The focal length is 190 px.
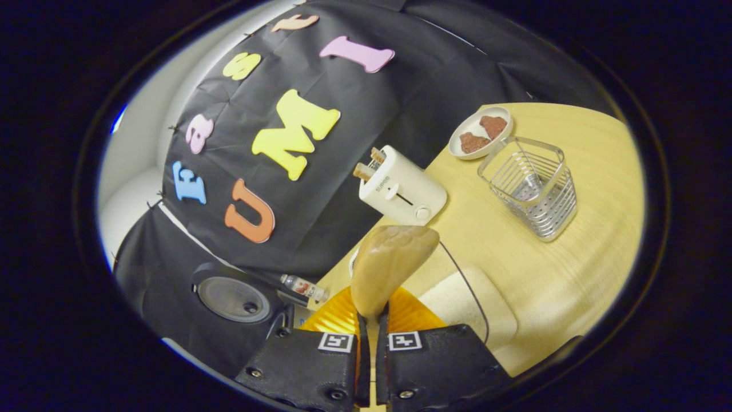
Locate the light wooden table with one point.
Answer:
[600,229]

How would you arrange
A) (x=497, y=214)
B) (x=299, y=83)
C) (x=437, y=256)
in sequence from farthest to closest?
(x=299, y=83) > (x=437, y=256) > (x=497, y=214)

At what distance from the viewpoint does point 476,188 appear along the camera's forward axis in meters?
0.339

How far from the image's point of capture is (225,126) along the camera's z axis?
599mm

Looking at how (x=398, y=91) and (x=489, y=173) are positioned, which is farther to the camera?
(x=398, y=91)

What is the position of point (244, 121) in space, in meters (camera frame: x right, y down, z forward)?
(-0.564, -0.454, 0.604)

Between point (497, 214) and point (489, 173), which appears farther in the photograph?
point (489, 173)

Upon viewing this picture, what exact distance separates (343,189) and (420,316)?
0.672m

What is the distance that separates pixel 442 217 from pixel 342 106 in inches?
21.93

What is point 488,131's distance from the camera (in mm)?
369

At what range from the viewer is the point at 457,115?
1.842 ft

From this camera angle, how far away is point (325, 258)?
839 mm

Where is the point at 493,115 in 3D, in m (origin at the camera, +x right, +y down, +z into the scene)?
(0.346, -0.294, 0.356)

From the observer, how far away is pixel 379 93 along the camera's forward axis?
1.784 feet

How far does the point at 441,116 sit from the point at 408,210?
48.7 cm

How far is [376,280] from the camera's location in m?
0.088

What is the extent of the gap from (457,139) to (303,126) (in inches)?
22.01

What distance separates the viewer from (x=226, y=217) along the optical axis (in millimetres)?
747
